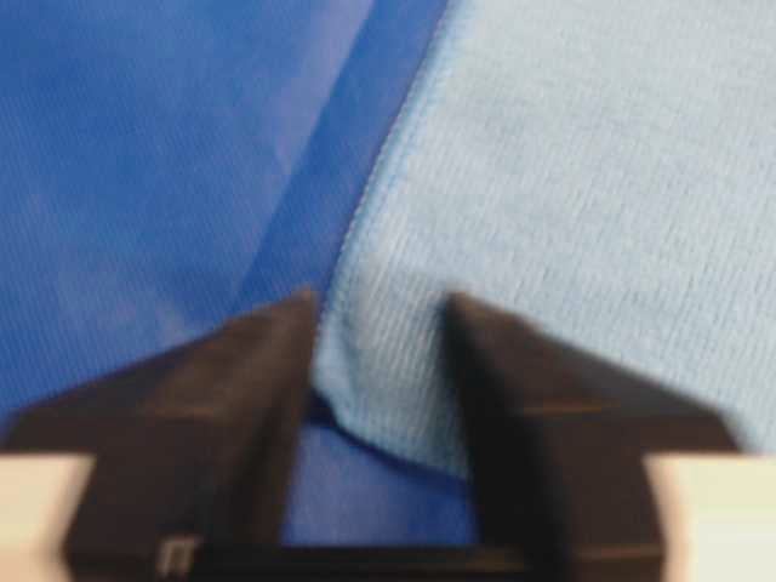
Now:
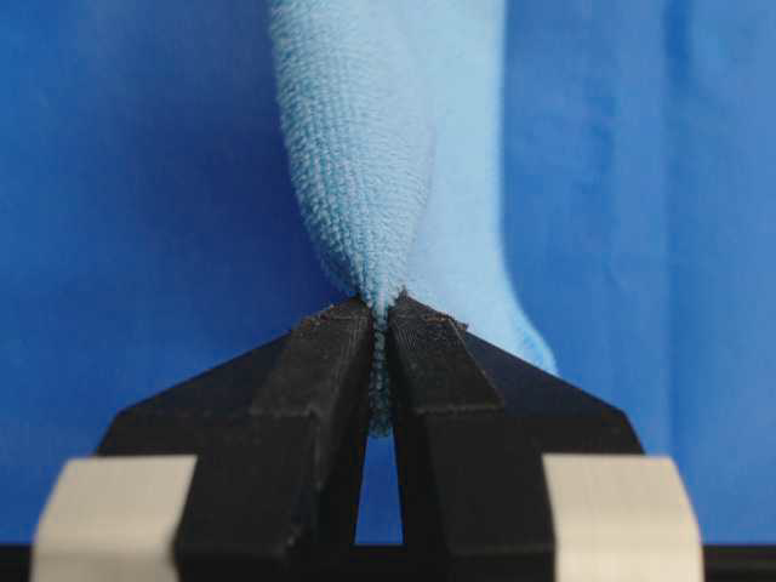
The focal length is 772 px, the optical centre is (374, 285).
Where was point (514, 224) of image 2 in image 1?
out of view
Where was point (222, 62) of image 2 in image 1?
out of view
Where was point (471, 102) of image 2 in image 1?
out of view
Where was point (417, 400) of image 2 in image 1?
on the gripper
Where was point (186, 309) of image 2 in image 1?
out of view
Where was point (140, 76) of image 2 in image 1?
out of view
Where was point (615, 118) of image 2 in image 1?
out of view
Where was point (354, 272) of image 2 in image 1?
moved
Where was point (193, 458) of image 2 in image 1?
on the gripper
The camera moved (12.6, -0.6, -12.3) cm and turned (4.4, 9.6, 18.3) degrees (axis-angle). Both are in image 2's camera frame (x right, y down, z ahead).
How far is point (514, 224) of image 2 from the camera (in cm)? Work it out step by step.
Same point in image 1: out of view, so can't triangulate
Estimated depth ≈ 27.9 cm
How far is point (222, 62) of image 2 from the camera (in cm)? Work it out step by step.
Same point in image 1: out of view, so can't triangulate
Estimated depth ≈ 28.7 cm
